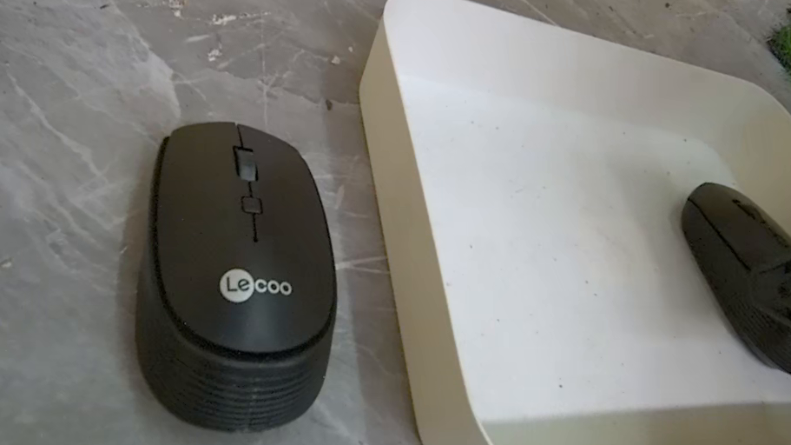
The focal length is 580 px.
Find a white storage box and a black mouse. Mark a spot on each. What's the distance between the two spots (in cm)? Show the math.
White storage box: pixel (545, 139), depth ≈ 30.3 cm
Black mouse: pixel (238, 295), depth ≈ 15.9 cm
Offset across the image ≈ 14.9 cm
Depth offset = 30.3 - 15.9 = 14.4 cm
Total distance = √(offset across the image² + depth offset²) = √(14.9² + 14.4²) = 20.7 cm
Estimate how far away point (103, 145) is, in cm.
20.1
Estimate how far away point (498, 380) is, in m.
0.22
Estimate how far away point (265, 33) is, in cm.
26.0
